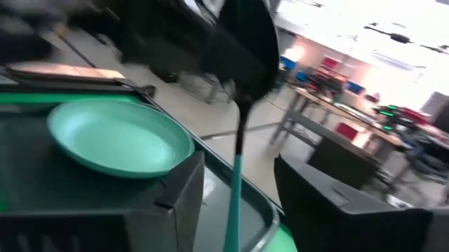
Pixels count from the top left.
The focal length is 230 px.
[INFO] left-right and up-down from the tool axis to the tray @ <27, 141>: 32.6 centimeters to the left / 9.5 centimeters down.
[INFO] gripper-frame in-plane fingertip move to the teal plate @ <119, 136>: 22.2 centimeters to the left / 12.8 centimeters down.
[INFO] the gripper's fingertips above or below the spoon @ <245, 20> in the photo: Below.
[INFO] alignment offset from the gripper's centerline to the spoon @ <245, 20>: 0.2 centimeters to the right / 6.6 centimeters up.
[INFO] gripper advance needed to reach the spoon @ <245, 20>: 4.3 centimeters.
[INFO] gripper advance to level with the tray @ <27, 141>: 23.1 centimeters.
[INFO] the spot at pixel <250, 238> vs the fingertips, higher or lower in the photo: Lower.
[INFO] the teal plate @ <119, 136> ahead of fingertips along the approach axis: 32.4 centimeters.
